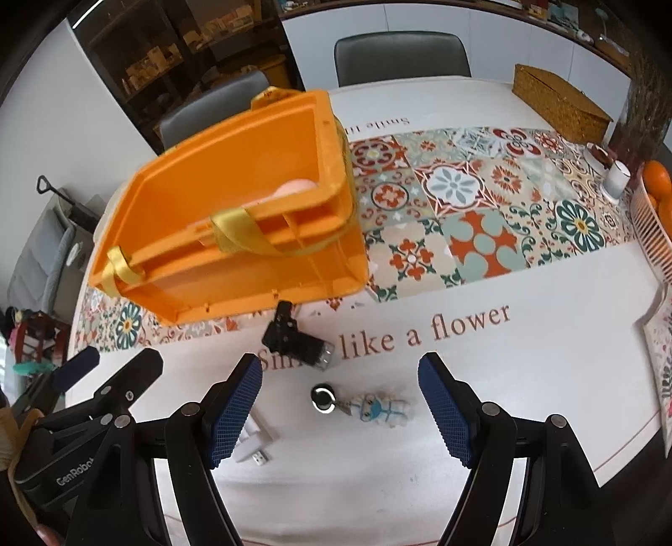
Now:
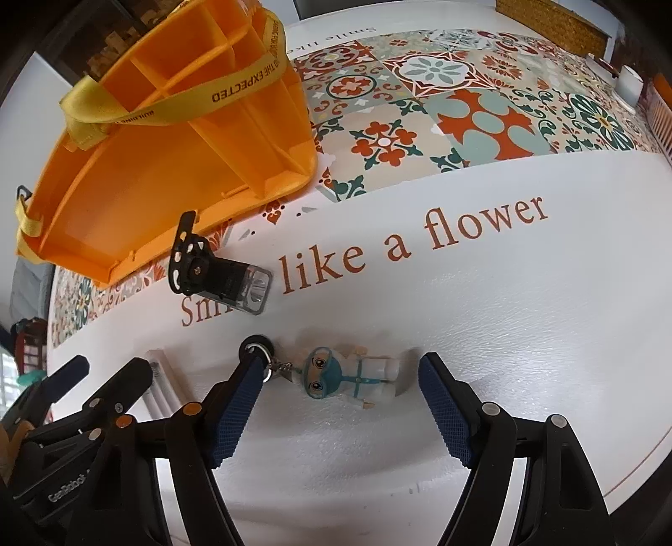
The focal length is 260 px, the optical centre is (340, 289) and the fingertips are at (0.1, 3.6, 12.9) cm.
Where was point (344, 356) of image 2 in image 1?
[381, 398]
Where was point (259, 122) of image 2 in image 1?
[340, 249]
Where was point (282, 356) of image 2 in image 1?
[340, 397]
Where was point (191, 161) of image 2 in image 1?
[283, 263]
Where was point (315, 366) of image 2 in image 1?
[367, 403]
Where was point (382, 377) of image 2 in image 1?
[401, 411]
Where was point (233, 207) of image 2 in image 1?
[308, 295]
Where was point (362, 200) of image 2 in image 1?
[394, 303]
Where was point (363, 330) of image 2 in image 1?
[390, 384]
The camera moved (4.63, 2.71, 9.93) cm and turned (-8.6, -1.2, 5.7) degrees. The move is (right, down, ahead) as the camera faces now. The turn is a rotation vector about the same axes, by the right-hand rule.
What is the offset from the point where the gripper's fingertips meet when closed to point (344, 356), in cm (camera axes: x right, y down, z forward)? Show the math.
In image 1: (381, 398)
Lens distortion: too large to triangulate
Estimated depth ≈ 12.0 cm
Right of the camera = (x - centre x) * depth / focal length = (344 - 340) * 12.0 / 260 = 0.2 cm
Down from the camera = (y - centre y) * depth / focal length = (356 - 289) * 12.0 / 260 = 3.1 cm
Offset = (right, down, depth) - fingertips = (0.2, 3.1, 12.0) - (0.1, 3.6, 12.9) = (0.1, -0.5, -0.9) cm
Would the fingertips close on that exact spot? yes
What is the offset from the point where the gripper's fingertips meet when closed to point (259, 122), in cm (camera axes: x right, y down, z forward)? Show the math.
In image 1: (340, 249)
Lens distortion: too large to triangulate
Estimated depth ≈ 12.0 cm
Right of the camera ≈ -4.6 cm
Down from the camera ≈ -9.5 cm
Offset = (right, down, depth) - fingertips = (-4.6, -9.5, 12.0) - (0.1, 3.6, 12.9) = (-4.7, -13.1, -0.9) cm
Would the fingertips close on that exact spot? no
